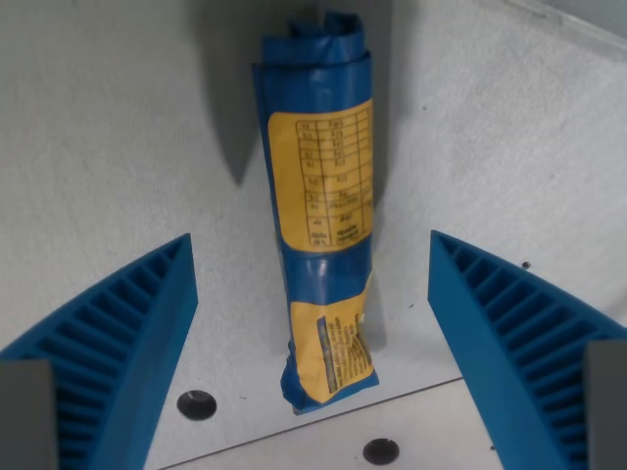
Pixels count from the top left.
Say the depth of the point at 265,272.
24.6 centimeters
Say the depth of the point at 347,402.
28.2 centimeters
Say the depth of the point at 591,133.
22.2 centimeters
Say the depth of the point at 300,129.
18.7 centimeters
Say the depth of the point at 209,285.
24.8 centimeters
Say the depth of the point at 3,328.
25.5 centimeters
